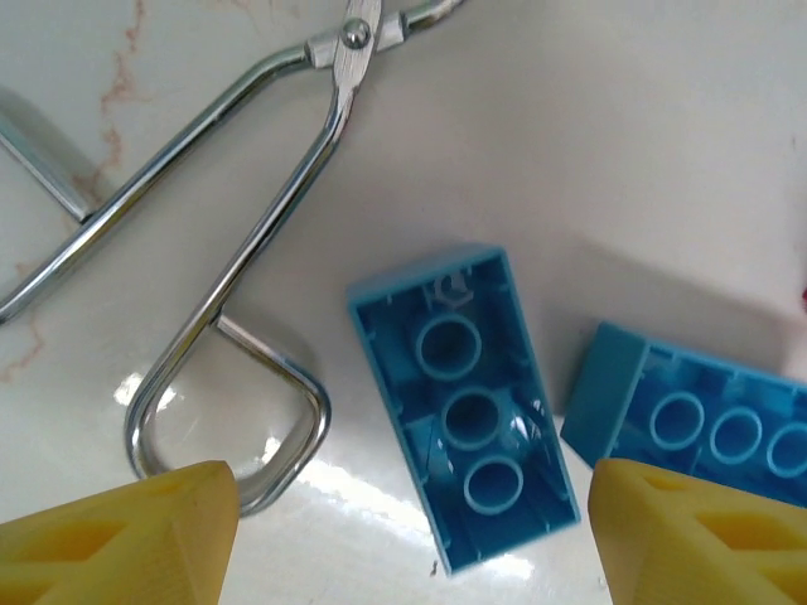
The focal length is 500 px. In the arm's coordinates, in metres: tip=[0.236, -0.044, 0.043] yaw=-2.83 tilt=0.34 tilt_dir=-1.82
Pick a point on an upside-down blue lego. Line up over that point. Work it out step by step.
Upside-down blue lego: at (464, 403)
Where the gripper would land: (407, 471)
Offset right in the image ~ 0.013 m
Offset up in the image ~ 0.012 m
Image right, in the arm's axes = (cos(yaw), sin(yaw)) = (cos(-2.83), sin(-2.83)) = (-0.952, -0.307)
Image up, in the arm's axes = (-sin(yaw), cos(yaw)) = (0.307, -0.952)
Move = offset right * image right + offset up * image up = 0.013 * (-0.952, -0.307) + 0.012 * (0.307, -0.952) = (-0.009, -0.015) m
New position = tip + move = (0.236, -0.044) + (-0.009, -0.015) = (0.227, -0.059) m
Length of the move = sqrt((-0.009)**2 + (-0.015)**2) = 0.017 m
Lined up before moving (within 0.02 m)? 0.017 < 0.02, so yes
